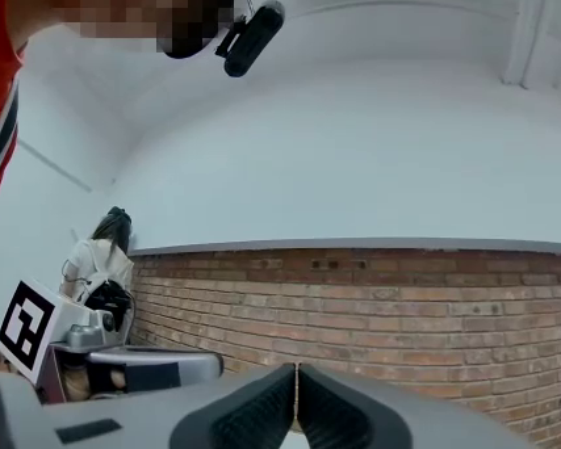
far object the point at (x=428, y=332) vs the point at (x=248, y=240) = point at (x=248, y=240)
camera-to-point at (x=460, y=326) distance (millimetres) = 490
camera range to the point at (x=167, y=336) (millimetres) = 928
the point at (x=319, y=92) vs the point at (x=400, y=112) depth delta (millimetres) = 345
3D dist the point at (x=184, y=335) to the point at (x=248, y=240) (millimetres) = 632
